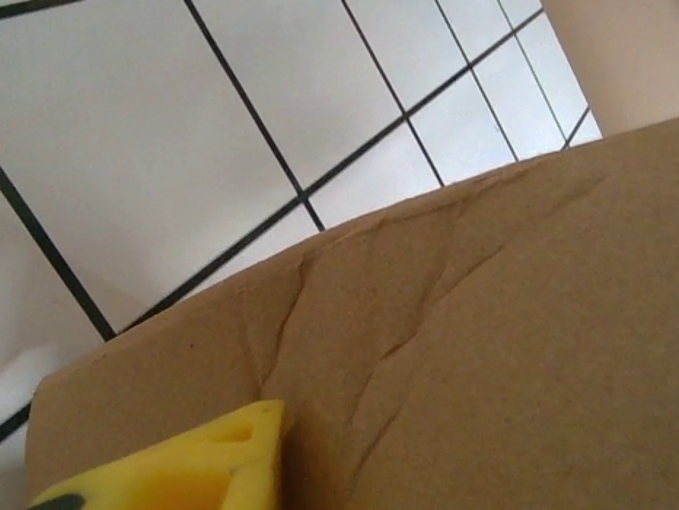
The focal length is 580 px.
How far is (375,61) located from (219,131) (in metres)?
0.122

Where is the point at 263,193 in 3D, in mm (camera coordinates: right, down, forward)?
(-30, -24, 222)

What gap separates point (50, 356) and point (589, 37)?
55.0 cm

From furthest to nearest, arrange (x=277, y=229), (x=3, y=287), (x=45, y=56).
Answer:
(x=277, y=229)
(x=45, y=56)
(x=3, y=287)

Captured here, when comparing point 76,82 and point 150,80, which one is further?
point 150,80

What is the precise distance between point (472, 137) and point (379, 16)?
0.095 m

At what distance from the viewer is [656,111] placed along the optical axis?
54.5 cm

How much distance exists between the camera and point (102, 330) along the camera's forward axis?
0.166 metres

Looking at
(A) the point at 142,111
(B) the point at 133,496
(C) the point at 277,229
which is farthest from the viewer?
(C) the point at 277,229

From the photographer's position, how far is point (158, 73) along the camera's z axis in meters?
0.199

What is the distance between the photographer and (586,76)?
55.5cm

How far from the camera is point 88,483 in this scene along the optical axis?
6.8 centimetres

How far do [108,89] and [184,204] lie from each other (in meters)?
0.045

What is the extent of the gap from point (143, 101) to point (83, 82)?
0.068ft

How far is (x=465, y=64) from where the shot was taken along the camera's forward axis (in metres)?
0.373

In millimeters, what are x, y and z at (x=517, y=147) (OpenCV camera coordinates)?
(124, -75, 400)

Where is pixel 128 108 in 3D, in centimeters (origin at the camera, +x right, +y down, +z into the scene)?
(-7.0, -4.9, 18.8)

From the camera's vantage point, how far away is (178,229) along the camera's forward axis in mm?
192

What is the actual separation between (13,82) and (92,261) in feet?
0.187

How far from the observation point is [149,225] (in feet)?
0.604

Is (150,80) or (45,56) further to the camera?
(150,80)

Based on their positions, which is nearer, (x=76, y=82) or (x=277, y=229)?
(x=76, y=82)

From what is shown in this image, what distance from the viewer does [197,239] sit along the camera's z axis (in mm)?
196
